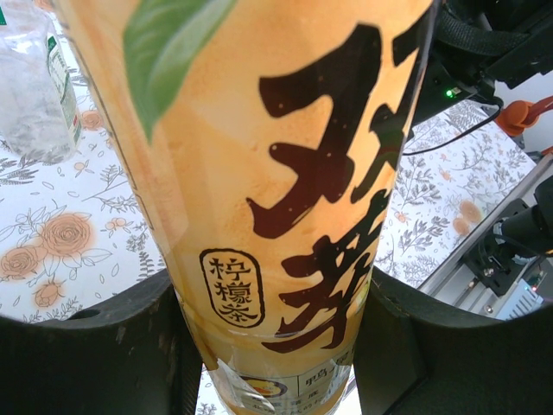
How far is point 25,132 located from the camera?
1.003 feet

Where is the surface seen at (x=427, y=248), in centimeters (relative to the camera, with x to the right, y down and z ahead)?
(20.6, 5.4, 45.1)

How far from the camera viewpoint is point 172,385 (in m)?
0.092

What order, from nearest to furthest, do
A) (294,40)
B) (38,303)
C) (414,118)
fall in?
1. (294,40)
2. (414,118)
3. (38,303)

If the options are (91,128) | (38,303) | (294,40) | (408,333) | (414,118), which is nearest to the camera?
(294,40)

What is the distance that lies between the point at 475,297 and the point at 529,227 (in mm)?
121

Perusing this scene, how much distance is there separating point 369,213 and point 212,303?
0.123 feet

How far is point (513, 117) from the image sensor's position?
698 mm

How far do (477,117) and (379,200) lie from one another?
725 mm

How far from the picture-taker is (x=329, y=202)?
0.176ft

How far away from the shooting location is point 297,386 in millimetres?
97

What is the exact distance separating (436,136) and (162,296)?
60.0cm

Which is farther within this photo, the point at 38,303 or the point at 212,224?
the point at 38,303

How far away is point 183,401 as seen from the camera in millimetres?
102

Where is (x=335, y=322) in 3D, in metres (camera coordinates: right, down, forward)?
(0.015, 0.027, 0.081)

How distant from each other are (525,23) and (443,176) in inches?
14.99

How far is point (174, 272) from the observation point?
7.2 centimetres

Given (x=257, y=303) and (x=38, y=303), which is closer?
(x=257, y=303)

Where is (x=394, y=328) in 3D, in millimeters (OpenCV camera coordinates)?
(27, 27, 74)

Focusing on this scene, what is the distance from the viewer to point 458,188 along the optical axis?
531 mm

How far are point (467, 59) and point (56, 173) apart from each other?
1.217 feet

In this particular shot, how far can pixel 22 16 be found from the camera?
0.765 ft

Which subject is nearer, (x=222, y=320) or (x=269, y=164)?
(x=269, y=164)
